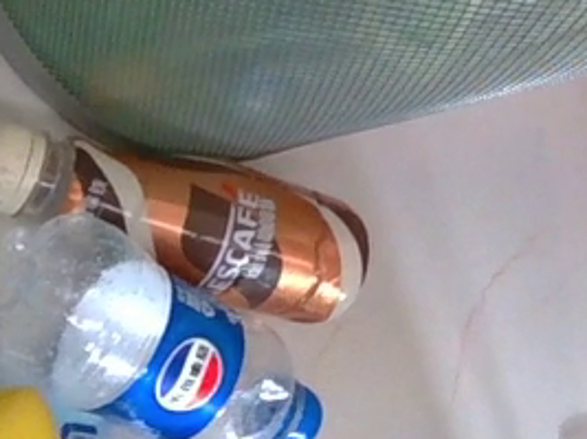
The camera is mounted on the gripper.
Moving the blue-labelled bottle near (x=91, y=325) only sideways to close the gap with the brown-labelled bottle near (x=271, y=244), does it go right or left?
right
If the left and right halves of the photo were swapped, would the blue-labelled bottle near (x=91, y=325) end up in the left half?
no
